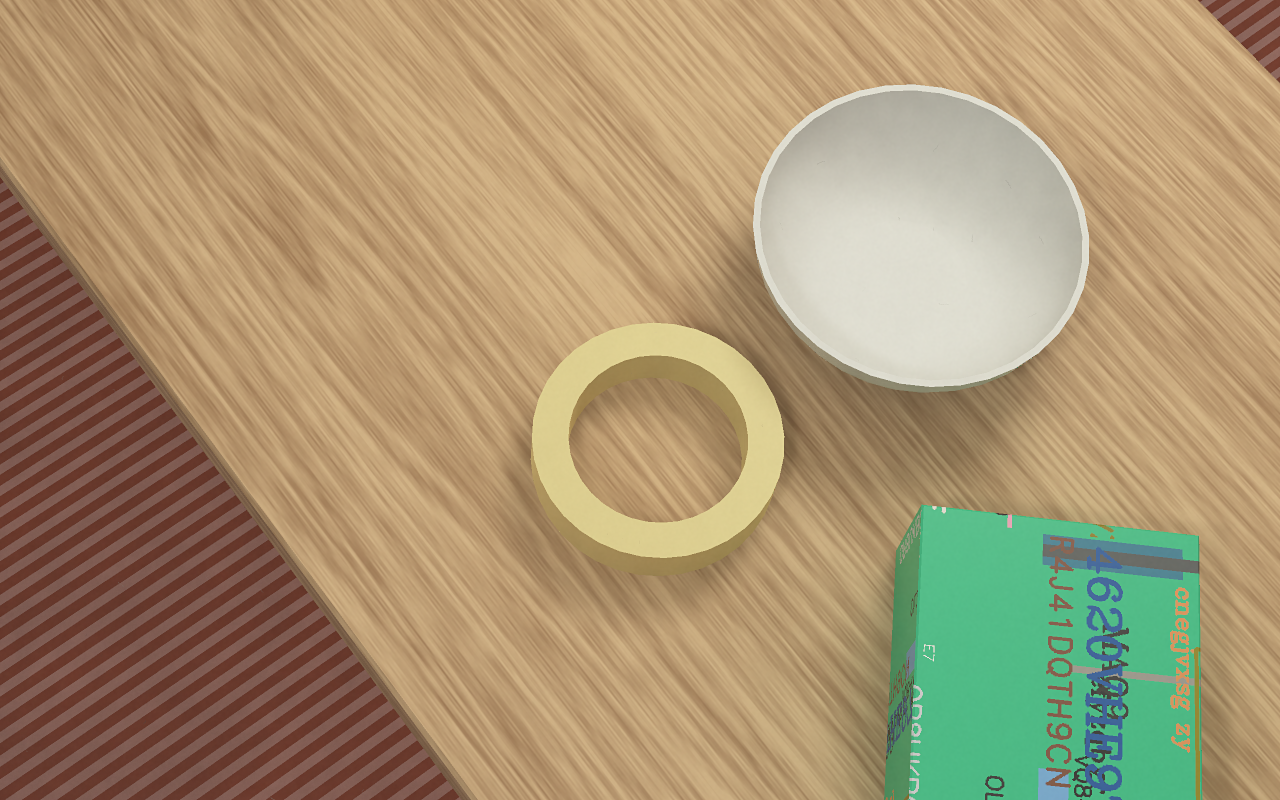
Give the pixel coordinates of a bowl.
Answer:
(920,238)

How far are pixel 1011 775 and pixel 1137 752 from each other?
51 millimetres

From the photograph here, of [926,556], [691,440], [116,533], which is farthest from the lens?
[116,533]

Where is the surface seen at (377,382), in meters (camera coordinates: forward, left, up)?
(0.912, 0.114, 0.008)

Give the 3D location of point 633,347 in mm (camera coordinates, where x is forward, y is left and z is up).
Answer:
(901, 3, 23)

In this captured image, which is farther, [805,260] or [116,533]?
[116,533]

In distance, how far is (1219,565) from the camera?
2.971ft

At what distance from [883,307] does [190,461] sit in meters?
0.741

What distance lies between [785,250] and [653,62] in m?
0.121

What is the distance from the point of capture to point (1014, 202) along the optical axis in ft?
3.100

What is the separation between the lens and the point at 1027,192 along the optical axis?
940 millimetres

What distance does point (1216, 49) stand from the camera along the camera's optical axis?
100.9 cm

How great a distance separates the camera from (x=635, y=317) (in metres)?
0.933

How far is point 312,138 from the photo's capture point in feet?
3.140

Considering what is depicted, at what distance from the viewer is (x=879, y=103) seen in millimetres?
936

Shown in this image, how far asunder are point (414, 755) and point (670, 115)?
0.638 m

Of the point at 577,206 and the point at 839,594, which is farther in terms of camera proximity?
the point at 577,206

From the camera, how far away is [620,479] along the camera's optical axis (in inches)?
35.53
